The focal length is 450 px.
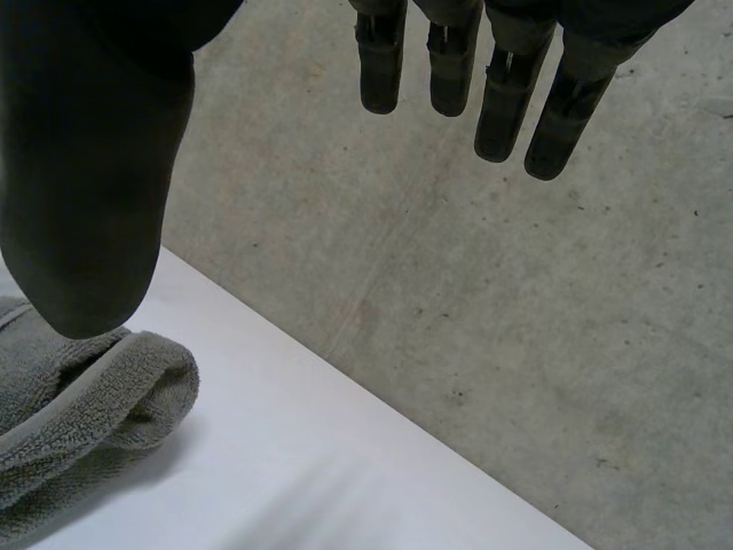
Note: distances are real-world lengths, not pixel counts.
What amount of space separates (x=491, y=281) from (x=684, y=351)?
25.3 centimetres

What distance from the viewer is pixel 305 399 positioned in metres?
0.598

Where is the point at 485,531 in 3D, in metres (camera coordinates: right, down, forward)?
(0.139, 0.296, 0.509)

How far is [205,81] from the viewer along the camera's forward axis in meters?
0.831

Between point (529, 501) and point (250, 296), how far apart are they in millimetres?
542

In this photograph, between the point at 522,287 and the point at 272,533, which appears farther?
the point at 522,287

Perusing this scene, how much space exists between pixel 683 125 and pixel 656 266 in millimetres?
181

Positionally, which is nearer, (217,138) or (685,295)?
(685,295)

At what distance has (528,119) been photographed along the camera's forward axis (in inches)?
24.77

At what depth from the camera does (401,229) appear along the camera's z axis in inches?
27.48

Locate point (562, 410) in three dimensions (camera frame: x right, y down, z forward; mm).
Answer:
(276, 192, 618)

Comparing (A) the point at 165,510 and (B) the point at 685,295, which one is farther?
(B) the point at 685,295

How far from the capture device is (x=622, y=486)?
23.35 inches

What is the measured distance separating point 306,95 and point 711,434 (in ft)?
2.475

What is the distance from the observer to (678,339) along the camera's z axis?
569 mm

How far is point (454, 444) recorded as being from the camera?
67.0cm

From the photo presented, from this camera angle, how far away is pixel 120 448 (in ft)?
1.167
